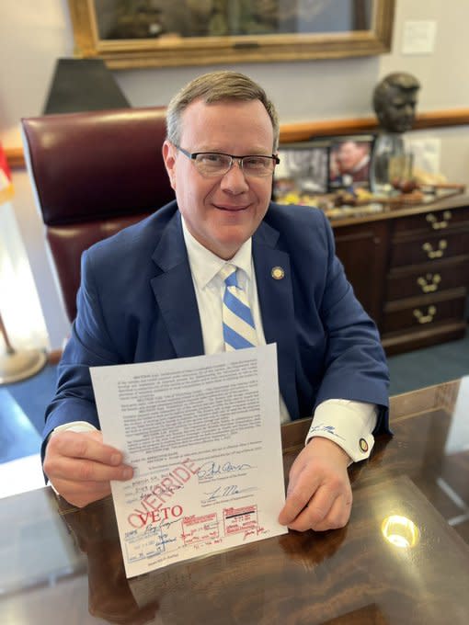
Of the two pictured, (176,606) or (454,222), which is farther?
(454,222)

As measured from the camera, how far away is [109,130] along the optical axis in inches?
48.9

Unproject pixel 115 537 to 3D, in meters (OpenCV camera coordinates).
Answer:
(-0.17, 0.33, 0.66)

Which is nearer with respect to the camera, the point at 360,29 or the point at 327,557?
the point at 327,557

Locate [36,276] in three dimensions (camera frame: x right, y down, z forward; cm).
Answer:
(-100, -18, 228)

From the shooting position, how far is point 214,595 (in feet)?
1.92

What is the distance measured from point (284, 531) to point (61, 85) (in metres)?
1.88

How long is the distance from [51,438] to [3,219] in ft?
5.82

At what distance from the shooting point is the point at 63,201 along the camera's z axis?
1271 millimetres

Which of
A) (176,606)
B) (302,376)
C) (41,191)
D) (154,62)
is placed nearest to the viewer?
(176,606)

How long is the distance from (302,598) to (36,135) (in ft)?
3.96

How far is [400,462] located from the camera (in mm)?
784

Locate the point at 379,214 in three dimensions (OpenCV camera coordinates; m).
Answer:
(0.68, -0.46, 2.12)

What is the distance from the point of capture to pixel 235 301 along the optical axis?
3.06 ft

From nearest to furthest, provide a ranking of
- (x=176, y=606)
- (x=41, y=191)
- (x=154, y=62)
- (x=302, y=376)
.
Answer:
1. (x=176, y=606)
2. (x=302, y=376)
3. (x=41, y=191)
4. (x=154, y=62)

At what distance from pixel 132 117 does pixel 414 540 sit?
120 centimetres

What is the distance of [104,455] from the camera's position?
1.81 feet

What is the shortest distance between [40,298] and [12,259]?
24cm

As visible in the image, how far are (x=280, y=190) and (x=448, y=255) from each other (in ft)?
3.20

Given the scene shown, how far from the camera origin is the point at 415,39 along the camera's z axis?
7.83 feet

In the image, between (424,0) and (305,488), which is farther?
(424,0)

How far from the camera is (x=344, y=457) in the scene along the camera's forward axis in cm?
75

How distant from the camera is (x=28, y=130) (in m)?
1.20
